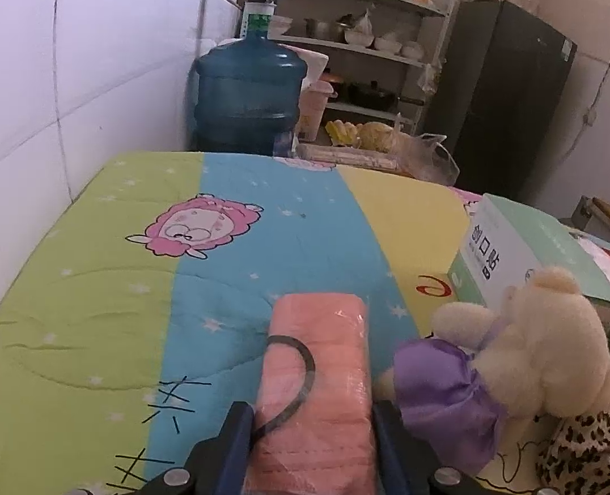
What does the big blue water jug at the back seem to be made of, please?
Clear blue plastic

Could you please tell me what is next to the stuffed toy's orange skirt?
The toy's skirt is purple, not orange.

how much deeper in the frame is point (x=490, y=168) than the cartoon quilt located at (x=90, y=321)
Approximately 64.6 inches

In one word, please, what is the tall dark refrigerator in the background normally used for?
Cooling

